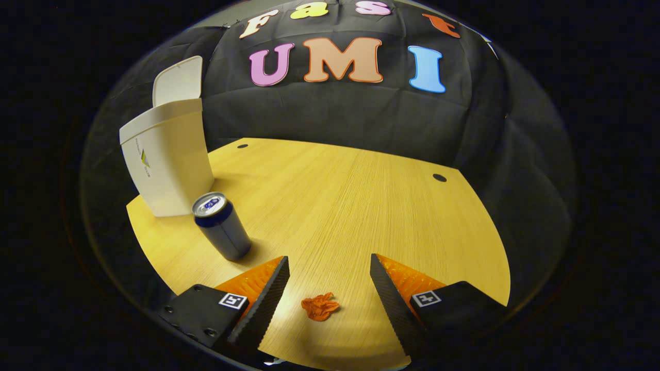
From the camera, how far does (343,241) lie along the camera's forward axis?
0.261m

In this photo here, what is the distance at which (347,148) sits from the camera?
657 mm

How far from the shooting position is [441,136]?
1.737ft

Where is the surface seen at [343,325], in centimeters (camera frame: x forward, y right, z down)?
(14.6, 2.3, 16.4)

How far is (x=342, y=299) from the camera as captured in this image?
7.02 inches

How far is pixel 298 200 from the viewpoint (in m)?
0.349

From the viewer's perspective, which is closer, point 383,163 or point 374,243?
point 374,243

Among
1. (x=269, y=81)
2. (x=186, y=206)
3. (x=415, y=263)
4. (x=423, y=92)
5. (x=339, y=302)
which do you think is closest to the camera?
(x=339, y=302)

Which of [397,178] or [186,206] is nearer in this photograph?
[186,206]

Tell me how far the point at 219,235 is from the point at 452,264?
0.355m

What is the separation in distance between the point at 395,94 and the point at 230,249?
0.751m

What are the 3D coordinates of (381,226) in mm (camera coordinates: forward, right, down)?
(291, 105, 51)

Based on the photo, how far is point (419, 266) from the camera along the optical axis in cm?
21.4

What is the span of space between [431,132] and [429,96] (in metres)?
0.177

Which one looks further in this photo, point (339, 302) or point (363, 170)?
point (363, 170)

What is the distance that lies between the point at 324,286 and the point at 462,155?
0.784 metres

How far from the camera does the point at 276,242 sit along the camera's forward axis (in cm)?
25.4

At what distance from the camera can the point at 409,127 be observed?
0.565 m

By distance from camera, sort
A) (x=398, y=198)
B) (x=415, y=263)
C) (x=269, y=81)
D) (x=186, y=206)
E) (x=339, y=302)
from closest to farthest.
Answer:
(x=339, y=302), (x=415, y=263), (x=186, y=206), (x=398, y=198), (x=269, y=81)

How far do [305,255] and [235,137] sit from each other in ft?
3.047

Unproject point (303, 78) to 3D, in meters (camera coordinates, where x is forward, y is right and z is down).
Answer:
(0.564, -0.089, -0.624)

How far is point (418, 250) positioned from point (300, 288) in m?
0.197

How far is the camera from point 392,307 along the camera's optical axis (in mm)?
83
